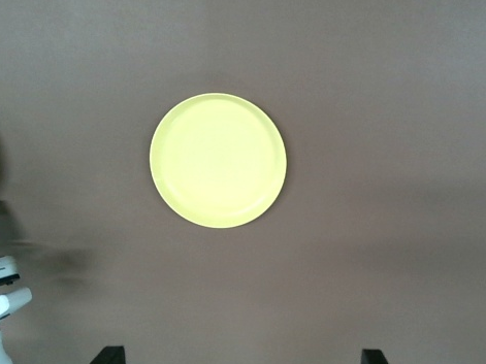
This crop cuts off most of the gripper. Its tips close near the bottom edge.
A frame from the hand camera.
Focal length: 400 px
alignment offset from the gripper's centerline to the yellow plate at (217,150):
Left 6.3 centimetres, up 10.2 centimetres.
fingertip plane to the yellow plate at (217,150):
39.9 centimetres.
